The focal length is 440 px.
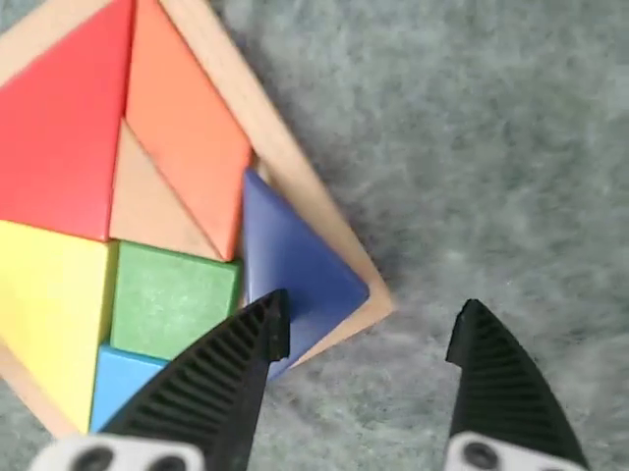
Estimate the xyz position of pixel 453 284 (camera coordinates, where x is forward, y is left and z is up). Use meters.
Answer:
(0.140, -0.041, -0.015)

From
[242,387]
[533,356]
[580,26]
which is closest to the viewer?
[242,387]

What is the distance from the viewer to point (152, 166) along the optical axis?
0.13m

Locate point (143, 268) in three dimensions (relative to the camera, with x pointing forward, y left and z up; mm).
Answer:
(133, 54, -10)

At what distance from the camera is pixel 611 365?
0.14m

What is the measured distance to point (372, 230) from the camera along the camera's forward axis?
137mm

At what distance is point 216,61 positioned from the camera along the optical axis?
0.12m

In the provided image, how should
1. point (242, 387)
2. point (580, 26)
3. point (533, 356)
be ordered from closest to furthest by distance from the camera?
point (242, 387) < point (580, 26) < point (533, 356)

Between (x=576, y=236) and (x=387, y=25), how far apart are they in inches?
3.28

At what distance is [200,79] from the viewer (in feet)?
0.39

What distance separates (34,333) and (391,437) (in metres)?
0.12

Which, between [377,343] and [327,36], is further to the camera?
[377,343]

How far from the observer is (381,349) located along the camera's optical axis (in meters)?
0.15

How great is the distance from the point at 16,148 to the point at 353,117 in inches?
3.85

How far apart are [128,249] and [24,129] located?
44 millimetres

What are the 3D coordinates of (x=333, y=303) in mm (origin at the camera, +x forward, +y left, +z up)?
(126, -3, -19)

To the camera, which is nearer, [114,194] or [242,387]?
[242,387]

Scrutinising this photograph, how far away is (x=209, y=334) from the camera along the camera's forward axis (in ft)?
0.34

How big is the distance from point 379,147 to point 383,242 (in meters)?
0.03

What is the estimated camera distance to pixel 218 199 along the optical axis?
12.7 cm

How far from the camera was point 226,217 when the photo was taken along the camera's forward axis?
0.13 metres

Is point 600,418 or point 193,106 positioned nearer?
point 193,106

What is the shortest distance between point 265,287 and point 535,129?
90 millimetres
